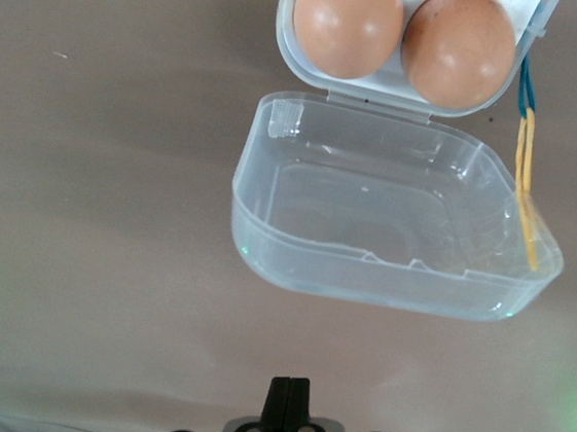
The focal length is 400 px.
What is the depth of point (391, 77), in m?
0.170
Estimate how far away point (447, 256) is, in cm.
21.7
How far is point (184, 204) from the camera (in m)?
0.261
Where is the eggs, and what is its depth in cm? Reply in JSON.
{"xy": [349, 36], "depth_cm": 14.4}
